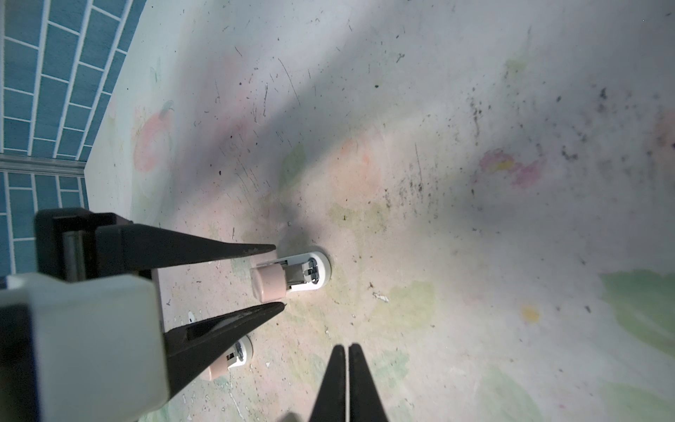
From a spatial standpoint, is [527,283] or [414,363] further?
[414,363]

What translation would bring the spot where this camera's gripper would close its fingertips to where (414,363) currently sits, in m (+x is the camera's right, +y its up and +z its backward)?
(0.047, -0.035, -0.058)

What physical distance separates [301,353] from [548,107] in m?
0.231

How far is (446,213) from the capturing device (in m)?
0.139

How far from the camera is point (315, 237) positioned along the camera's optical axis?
0.195 meters

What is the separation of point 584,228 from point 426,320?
0.089 meters

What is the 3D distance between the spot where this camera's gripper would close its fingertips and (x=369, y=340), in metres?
0.085

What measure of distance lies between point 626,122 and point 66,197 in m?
1.060

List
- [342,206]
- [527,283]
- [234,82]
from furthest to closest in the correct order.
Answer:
[234,82] > [342,206] > [527,283]

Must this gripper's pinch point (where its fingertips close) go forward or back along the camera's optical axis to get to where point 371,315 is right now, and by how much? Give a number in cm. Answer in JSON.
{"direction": "forward", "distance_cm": 7.4}

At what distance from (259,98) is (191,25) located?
177 mm

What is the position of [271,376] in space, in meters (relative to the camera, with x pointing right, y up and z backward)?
(-0.071, -0.144, -0.235)

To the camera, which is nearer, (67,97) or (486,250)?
(486,250)

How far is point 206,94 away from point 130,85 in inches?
11.09

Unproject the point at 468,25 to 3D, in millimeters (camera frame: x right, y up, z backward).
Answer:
(68, 99, -129)

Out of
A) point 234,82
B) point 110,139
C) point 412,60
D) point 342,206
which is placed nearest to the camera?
point 412,60

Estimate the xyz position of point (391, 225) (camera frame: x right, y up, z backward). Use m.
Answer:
(0.032, -0.003, -0.158)

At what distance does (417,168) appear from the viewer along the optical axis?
0.147 meters

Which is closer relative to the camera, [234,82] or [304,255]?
[304,255]

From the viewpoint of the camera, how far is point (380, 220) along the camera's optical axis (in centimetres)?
16.2

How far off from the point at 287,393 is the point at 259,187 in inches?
7.25

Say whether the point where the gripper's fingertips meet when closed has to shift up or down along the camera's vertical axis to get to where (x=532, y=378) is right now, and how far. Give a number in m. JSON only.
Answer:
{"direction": "down", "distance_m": 0.024}

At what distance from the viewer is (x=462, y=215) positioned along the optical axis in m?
0.134

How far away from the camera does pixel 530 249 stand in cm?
11.8

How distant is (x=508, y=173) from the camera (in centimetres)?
12.2

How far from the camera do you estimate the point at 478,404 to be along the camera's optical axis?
0.133 meters

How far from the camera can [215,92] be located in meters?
0.272
